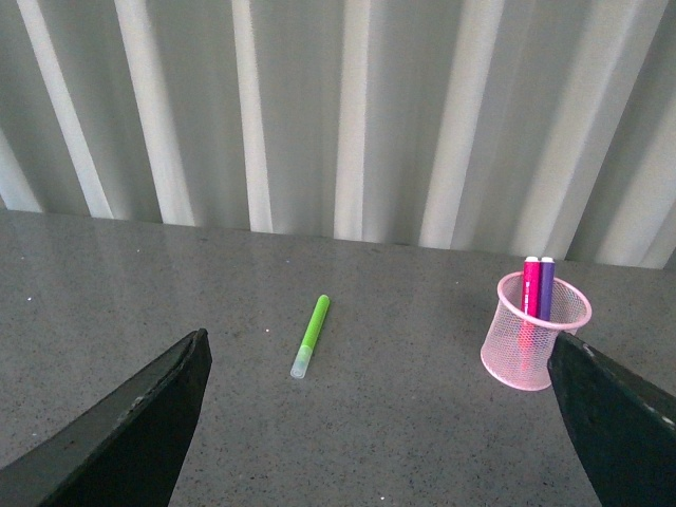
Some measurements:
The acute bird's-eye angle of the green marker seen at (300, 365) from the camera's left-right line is 78°.
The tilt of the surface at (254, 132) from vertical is 6°.
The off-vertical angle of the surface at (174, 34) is 2°.
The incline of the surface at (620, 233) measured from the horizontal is 87°.
